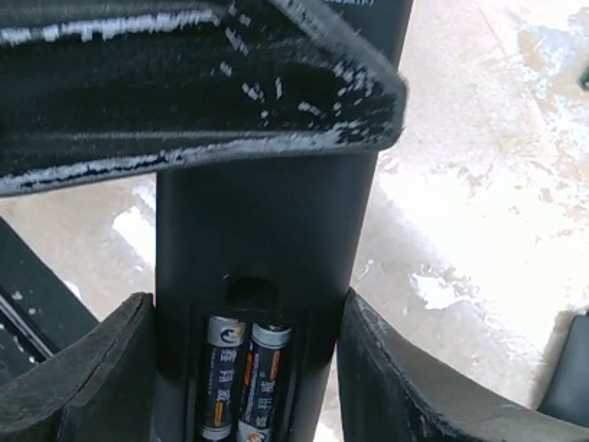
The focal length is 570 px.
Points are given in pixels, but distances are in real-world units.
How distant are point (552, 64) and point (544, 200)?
0.069 meters

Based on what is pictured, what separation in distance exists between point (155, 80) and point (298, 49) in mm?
23

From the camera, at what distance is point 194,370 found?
0.441 ft

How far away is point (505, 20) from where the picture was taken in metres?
0.299

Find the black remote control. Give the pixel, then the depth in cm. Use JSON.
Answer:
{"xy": [264, 223], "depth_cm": 11.8}

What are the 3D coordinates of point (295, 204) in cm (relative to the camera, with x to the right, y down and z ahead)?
(0.0, -0.3, 11.7)

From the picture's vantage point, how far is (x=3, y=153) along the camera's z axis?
9.0 cm

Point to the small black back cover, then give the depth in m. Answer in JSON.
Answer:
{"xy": [583, 367], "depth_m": 0.280}

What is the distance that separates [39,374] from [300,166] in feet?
0.200

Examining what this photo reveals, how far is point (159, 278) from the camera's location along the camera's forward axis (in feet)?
0.421

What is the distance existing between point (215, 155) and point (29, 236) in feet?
0.837

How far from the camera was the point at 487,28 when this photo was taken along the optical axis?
299mm

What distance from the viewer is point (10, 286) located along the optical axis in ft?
1.018

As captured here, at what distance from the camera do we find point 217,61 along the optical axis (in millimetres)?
90

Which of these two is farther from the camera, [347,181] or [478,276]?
[478,276]

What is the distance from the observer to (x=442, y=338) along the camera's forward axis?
29.5 centimetres

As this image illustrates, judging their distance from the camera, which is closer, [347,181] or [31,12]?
[31,12]

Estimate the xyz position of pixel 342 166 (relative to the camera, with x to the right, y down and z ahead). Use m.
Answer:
(0.009, -0.011, 0.115)

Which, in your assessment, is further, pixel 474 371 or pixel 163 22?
pixel 474 371
